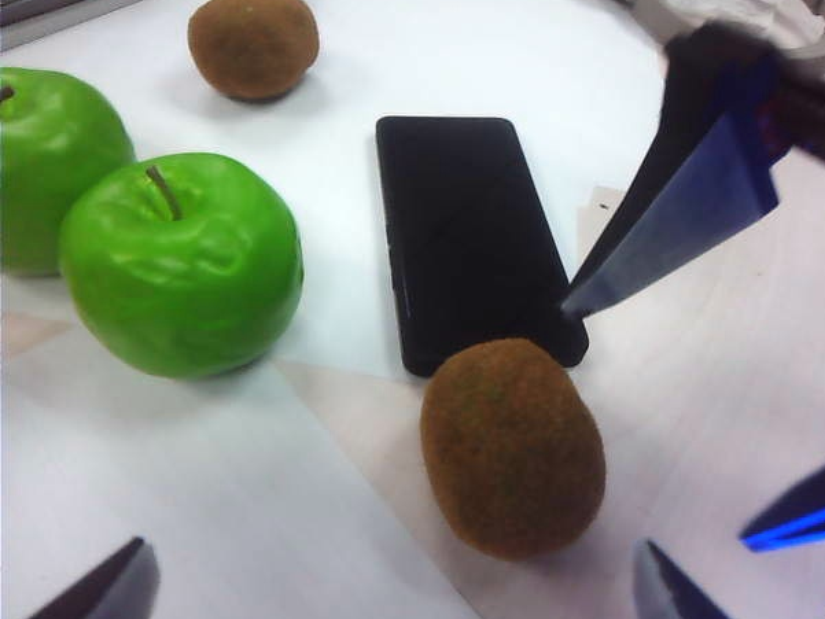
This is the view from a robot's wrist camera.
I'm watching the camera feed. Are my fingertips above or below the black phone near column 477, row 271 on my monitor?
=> Below
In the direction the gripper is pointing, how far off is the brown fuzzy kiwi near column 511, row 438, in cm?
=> 7.6
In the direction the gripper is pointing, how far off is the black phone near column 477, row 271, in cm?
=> 18.8
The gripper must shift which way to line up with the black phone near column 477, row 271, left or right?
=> right
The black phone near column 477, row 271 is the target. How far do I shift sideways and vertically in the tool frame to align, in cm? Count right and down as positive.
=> [1.9, 4.6]
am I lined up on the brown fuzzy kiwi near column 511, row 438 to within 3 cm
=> No
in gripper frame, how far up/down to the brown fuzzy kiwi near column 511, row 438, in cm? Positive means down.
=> 4.6
